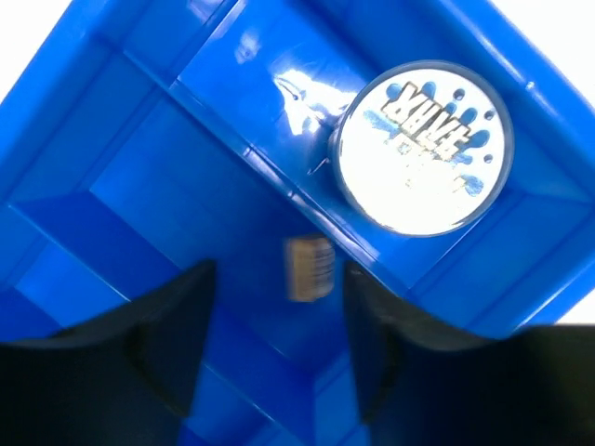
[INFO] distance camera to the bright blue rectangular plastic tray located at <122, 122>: 18 centimeters
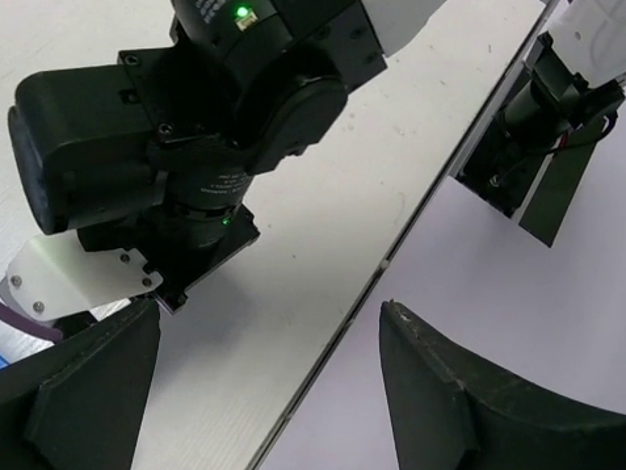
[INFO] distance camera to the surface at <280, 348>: 42 centimeters
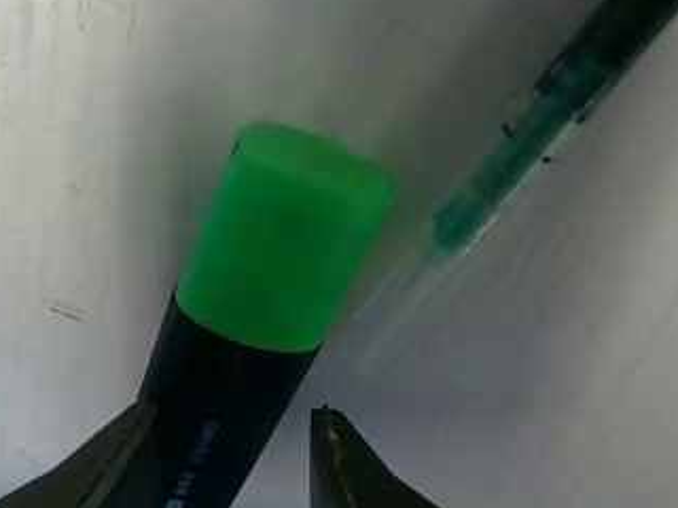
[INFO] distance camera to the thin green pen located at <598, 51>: 13 centimeters
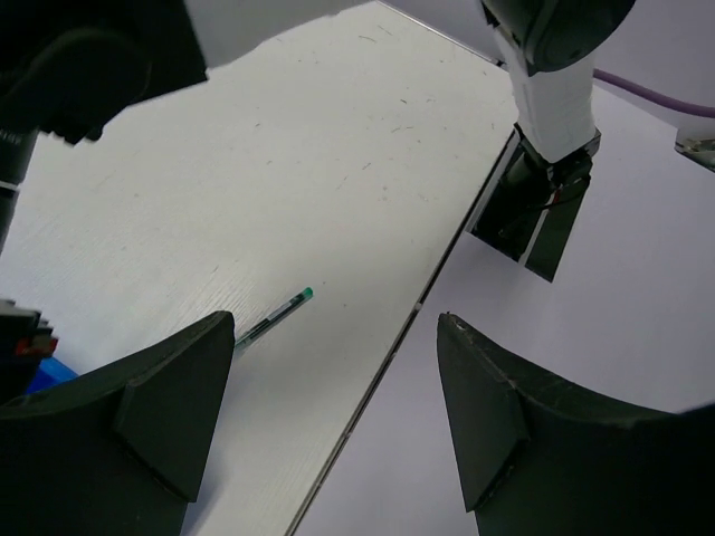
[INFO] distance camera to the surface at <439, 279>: 52 centimeters
